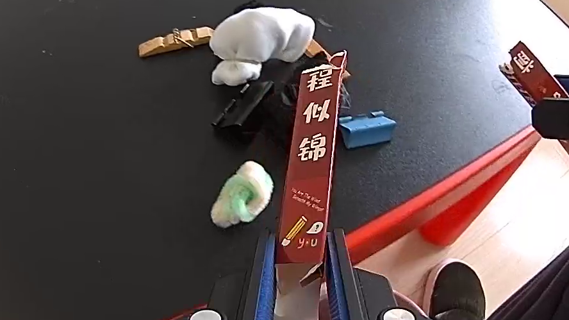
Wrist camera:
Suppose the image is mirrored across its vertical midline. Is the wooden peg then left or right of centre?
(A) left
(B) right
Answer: B
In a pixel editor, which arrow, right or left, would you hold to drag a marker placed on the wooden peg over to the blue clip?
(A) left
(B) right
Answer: B
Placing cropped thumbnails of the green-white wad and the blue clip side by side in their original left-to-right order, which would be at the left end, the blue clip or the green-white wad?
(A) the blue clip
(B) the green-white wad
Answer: B
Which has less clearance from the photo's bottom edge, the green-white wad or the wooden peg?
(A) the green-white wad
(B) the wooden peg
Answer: A
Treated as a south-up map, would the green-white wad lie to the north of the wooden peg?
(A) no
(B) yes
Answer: B
